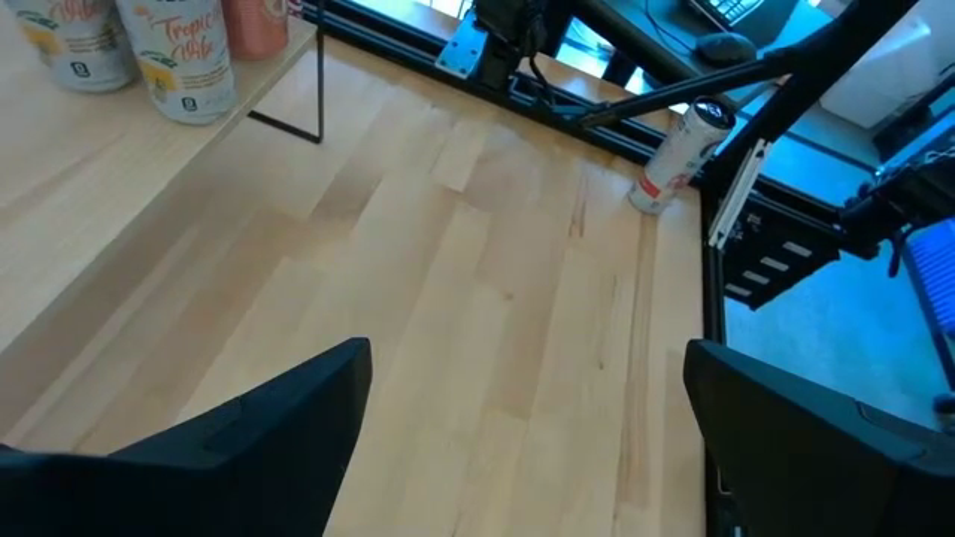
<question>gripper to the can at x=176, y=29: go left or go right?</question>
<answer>left</answer>
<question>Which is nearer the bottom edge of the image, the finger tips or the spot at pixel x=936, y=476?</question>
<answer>the spot at pixel x=936, y=476</answer>
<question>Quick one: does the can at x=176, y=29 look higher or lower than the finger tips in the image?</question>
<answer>higher</answer>
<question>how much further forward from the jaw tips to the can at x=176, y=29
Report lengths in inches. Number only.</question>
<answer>9.0</answer>
